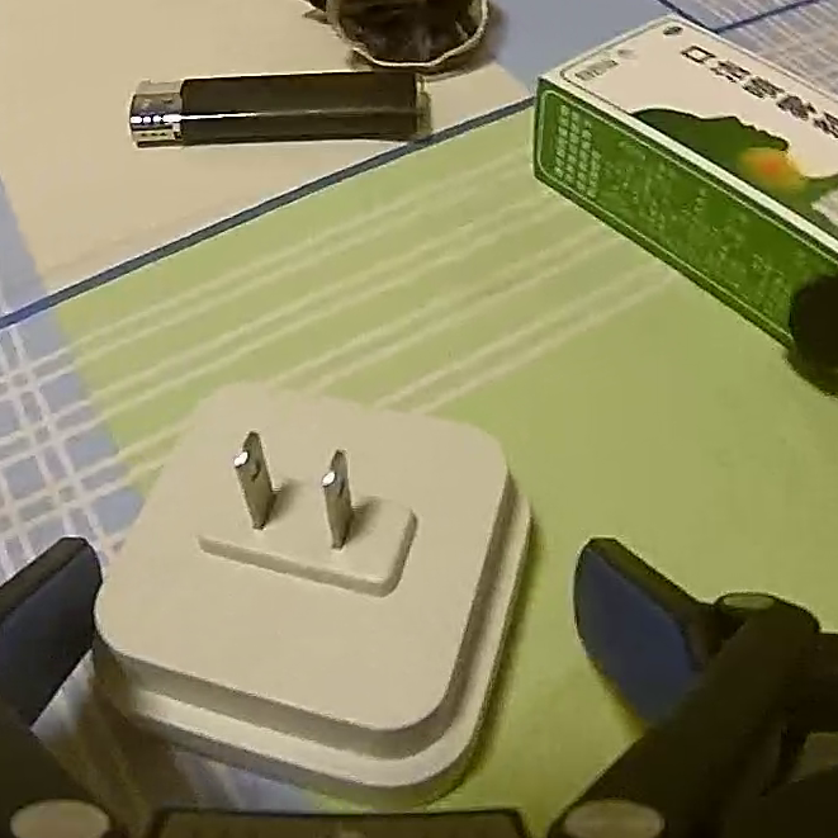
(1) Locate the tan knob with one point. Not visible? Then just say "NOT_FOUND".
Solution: NOT_FOUND
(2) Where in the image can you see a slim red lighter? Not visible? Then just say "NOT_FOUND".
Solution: NOT_FOUND
(3) Any black lighter in view?
Solution: Yes
(4) I'm about to grab the white plug adapter at (427, 524). How wide is it (centimetres)? Roughly is fine. Write numbers in words. Not visible? Then just say "NOT_FOUND".
Solution: Six centimetres
